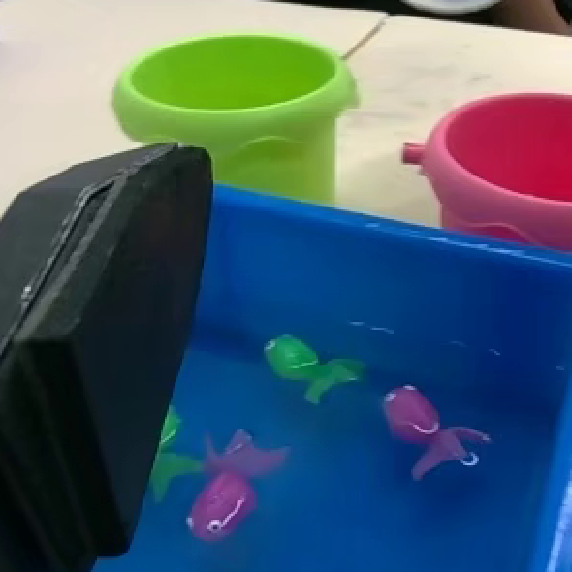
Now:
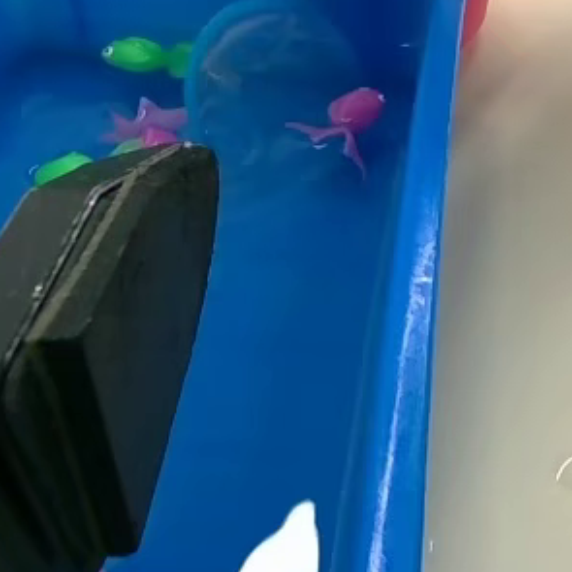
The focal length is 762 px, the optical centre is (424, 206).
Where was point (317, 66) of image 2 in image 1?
[451, 383]
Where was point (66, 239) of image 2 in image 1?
on the gripper
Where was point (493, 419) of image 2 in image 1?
out of view
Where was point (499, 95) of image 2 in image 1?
out of view
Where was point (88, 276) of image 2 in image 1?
on the gripper
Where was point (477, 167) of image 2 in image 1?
out of view
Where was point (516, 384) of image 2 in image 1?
out of view
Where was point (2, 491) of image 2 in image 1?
on the gripper
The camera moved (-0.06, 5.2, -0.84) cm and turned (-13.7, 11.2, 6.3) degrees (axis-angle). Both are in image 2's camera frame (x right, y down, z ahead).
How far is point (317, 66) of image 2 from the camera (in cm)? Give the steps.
In image 1: (451, 383)
Lens distortion: small
Without the rotation = (451, 383) rotated by (13.7, -11.2, -6.3) degrees = (311, 203)
Disparity in y = 203 - 66 = 137 px
Pixels from centre = 203 - 206 = -3 px
Depth = (focal length * move down - pixels from centre * move ahead) / disparity = (762 * 5.2 - (-3) * (-0.84)) / 137 = (3962.4 - 2.52) / 137 = 3959.88 / 137 = 28.9 cm
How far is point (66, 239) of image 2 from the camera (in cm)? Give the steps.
In image 1: it moves with the camera, so can't triangulate
Depth by eye ~ 6.5 cm
